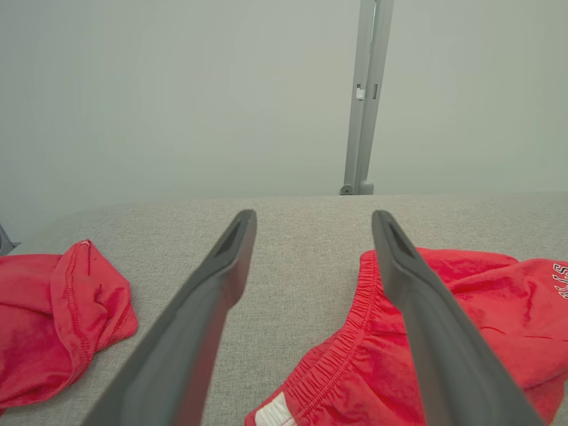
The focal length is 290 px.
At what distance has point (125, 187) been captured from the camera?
782 mm

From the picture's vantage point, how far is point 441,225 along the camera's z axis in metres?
0.395

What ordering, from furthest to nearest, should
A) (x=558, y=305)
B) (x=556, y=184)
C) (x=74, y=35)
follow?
(x=556, y=184) > (x=74, y=35) > (x=558, y=305)

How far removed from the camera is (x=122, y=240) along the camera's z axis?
388mm

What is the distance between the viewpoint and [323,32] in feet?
1.969

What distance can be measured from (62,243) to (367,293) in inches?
15.43

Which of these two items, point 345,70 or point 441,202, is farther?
point 345,70

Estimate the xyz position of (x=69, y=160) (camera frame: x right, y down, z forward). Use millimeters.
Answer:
(-531, -131, 741)

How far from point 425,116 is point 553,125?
37.7 cm

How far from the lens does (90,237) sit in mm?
399

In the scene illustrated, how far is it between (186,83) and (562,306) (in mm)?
727

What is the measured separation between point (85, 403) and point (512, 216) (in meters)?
0.549

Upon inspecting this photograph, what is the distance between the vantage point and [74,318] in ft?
0.826

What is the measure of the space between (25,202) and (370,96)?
3.098 feet

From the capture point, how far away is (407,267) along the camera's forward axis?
78 mm

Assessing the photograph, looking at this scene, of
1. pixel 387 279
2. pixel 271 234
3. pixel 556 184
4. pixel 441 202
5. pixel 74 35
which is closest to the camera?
pixel 387 279

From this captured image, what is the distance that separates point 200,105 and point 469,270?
24.81 inches

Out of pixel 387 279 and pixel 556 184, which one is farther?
pixel 556 184

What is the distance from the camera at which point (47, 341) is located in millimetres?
240

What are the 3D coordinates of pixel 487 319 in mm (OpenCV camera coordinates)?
(159, 84, 215)

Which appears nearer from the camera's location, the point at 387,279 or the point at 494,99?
the point at 387,279

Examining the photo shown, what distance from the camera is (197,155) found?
2.431 ft

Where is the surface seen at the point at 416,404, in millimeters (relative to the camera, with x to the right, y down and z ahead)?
(79, 115, 168)
